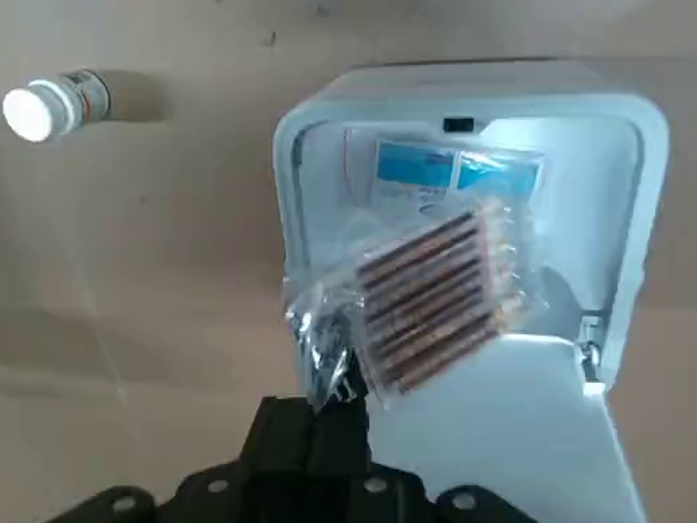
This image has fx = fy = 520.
(1) Looking at this photo, is point (573, 502) or point (19, 80) farther from where the picture was taken?
Solution: Point (19, 80) lies farther out.
(2) Point (339, 483) and point (499, 66): which one is nearer to the camera?
Solution: That's point (339, 483).
(3) Point (255, 229) — depth?
Solution: Approximately 37 cm.
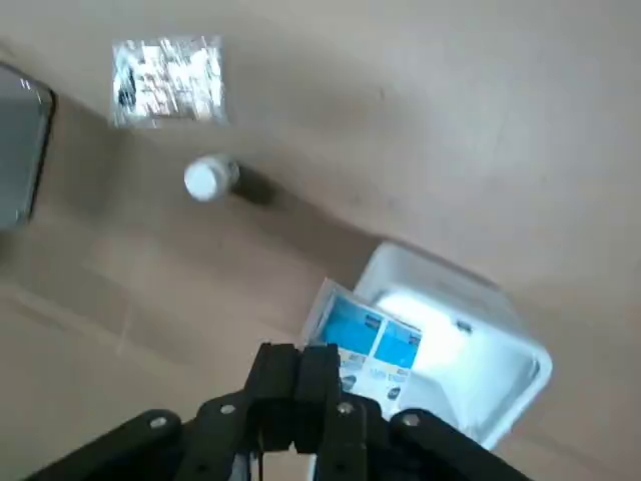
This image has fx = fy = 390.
(4) Looking at this photo, is point (178, 152) or point (513, 380) farther from where the picture was taken?
Solution: Point (178, 152) lies farther out.
(5) Point (156, 23) and point (61, 368): which one is nearer to the camera?
Solution: That's point (156, 23).
(6) Point (539, 440) — depth?
Solution: Approximately 45 cm.
